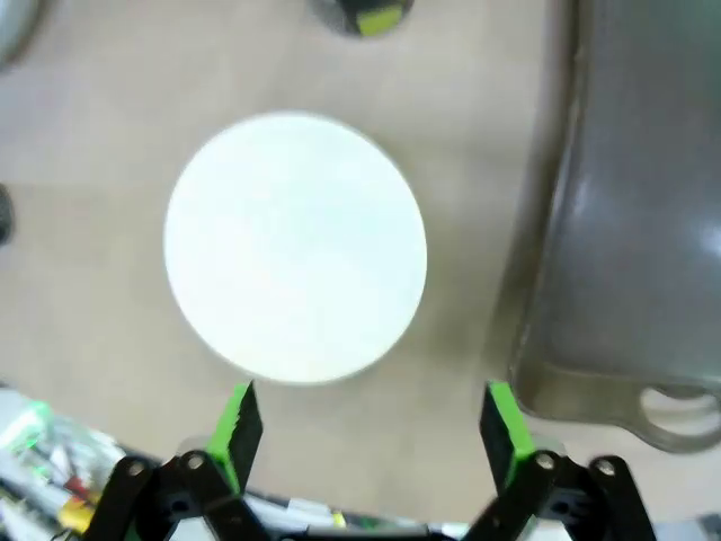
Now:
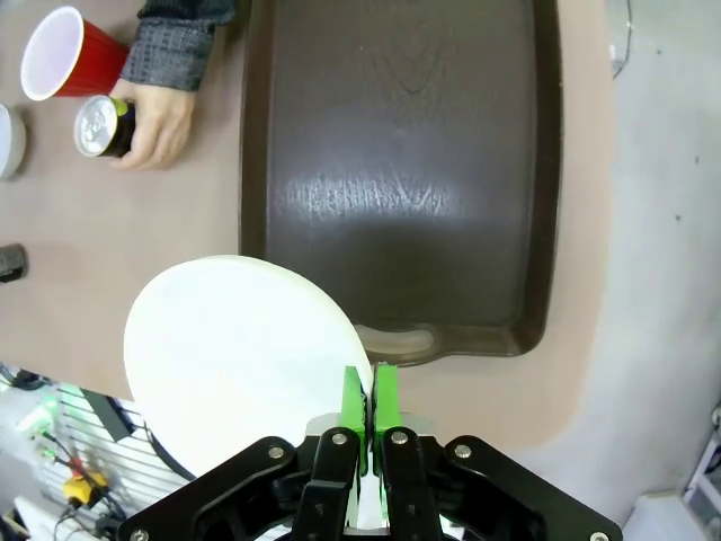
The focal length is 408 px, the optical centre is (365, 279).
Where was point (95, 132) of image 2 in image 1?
out of view
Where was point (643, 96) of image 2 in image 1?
out of view
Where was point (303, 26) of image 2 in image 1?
out of view
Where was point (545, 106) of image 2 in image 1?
out of view
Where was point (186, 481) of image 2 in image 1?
hidden
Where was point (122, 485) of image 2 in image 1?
hidden
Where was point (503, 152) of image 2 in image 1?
out of view
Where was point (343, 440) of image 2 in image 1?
on the gripper
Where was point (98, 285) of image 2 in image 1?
[155, 275]
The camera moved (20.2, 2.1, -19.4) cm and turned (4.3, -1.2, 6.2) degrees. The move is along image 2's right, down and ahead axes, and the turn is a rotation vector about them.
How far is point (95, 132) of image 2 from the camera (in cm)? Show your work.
Same point in image 1: out of view, so can't triangulate
Estimated depth ≈ 26.9 cm
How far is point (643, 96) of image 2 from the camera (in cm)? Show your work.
Same point in image 1: out of view, so can't triangulate
Estimated depth ≈ 105.4 cm
